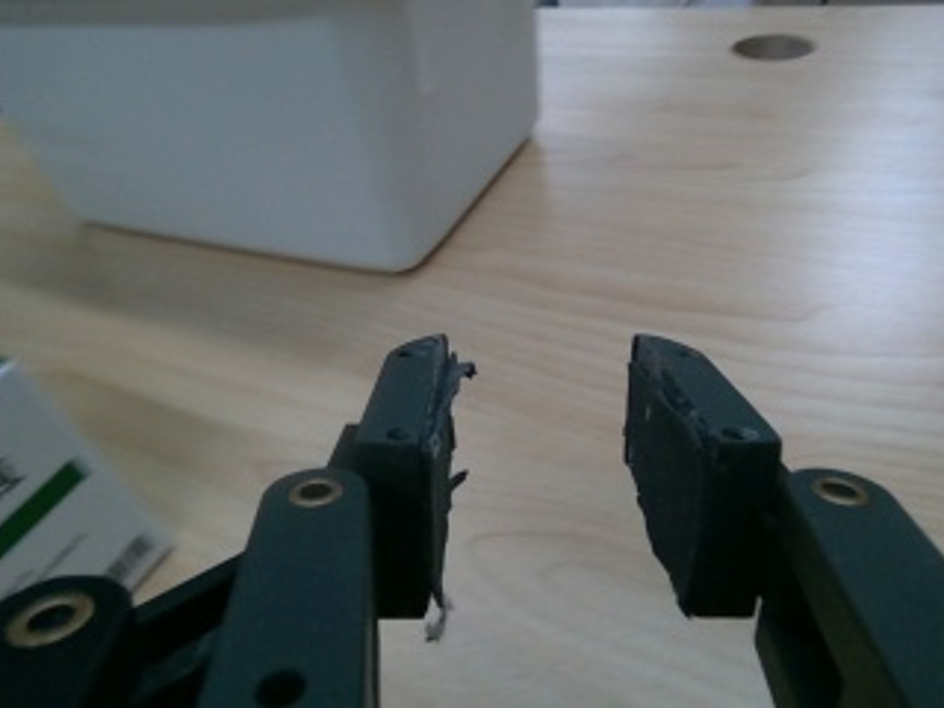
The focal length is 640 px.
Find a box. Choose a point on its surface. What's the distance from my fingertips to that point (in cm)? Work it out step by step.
Where the fingertips would meet: pixel (539, 390), depth ≈ 11.2 cm
Box: pixel (299, 128), depth ≈ 22.6 cm
Ahead = object depth - fingertip depth = 22.6 - 11.2 = 11.4 cm
Right of the fingertips ≈ -7.6 cm
Down from the fingertips ≈ -8.6 cm
Straight-line distance = √(ahead² + right² + down²) = √(11.4² + (-7.6)² + (-8.6)²) = 16.2 cm
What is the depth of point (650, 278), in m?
0.245
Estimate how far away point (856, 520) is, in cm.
6.4
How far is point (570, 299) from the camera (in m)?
0.241
